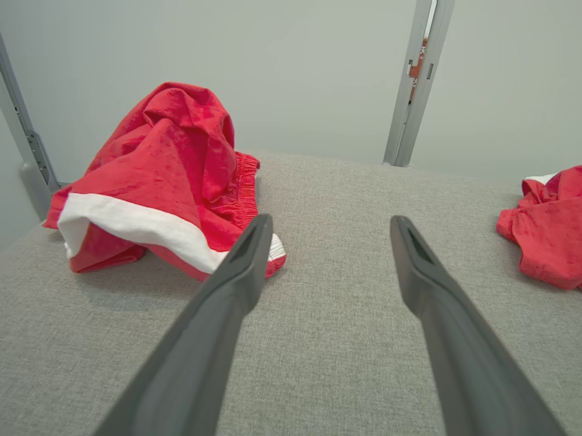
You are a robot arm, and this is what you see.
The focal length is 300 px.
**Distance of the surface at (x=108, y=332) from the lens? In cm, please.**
21.7

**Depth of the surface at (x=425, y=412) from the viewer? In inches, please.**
6.9

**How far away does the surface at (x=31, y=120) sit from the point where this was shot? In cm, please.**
85.9

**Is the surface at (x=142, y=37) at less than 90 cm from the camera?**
Yes.

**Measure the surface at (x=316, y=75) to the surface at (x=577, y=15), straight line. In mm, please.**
596

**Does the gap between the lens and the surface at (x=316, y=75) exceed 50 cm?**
Yes.

